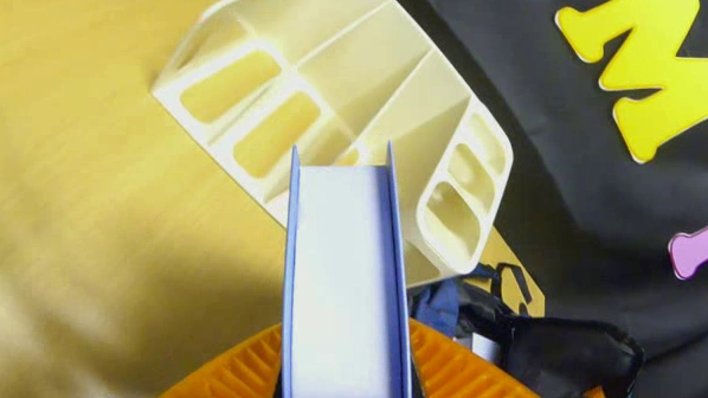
Query: So how far is the cream bookshelf at column 336, row 97 from the point at column 345, row 306, in cm? Reply in plain English.
Result: Around 40.6 centimetres.
Query: How far into the scene is the cream bookshelf at column 336, row 97, counting from the camera, in cm? Reply in plain English.
Result: It's roughly 47.7 centimetres from the lens.
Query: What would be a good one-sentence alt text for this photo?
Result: A gripper reaches toward a cream-coloured divided holder on a tan surface, beside a black covering with bright shapes on it.
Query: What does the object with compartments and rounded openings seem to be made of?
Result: Probably plastic
Query: Checking: how far is the spot at pixel column 515, row 238 from my camera right now, in cm? Reply in plain English.
Result: Roughly 77.8 centimetres from the viewpoint.
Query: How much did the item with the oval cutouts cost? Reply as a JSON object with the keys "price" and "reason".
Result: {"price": null, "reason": "The photo shows no price, so the cost can't be told from it."}
Query: From where this photo was taken, how far away is the point at column 345, row 306, in cm? Reply in plain English.
Result: I'd estimate 12.0 centimetres.
